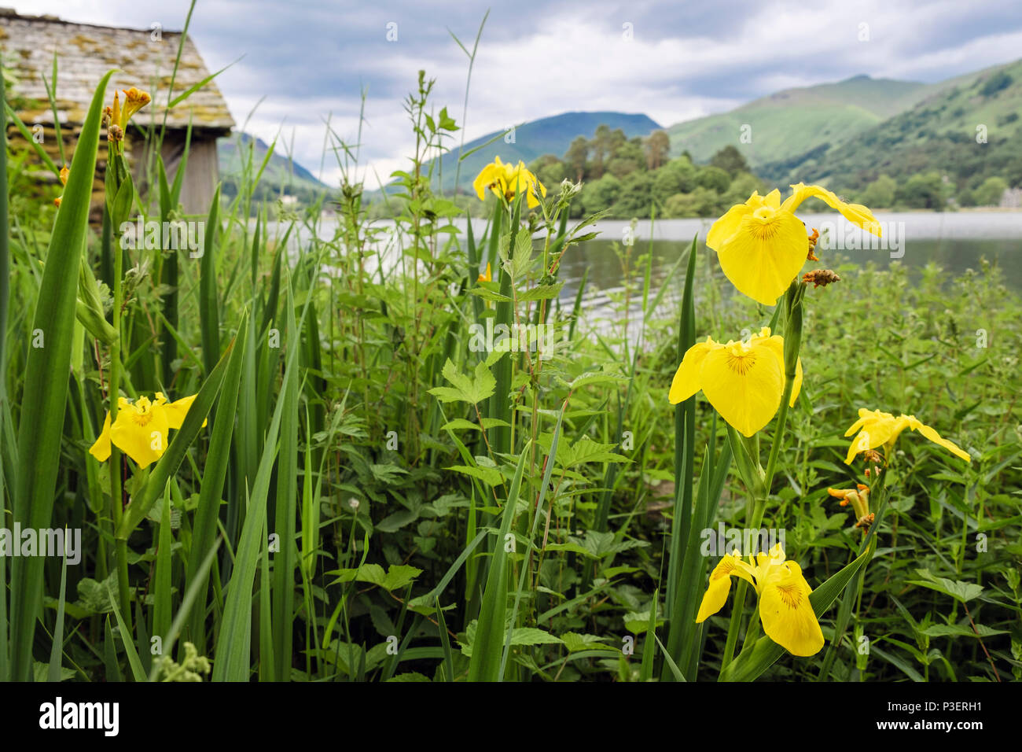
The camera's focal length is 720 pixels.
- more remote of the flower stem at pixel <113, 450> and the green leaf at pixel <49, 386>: the flower stem
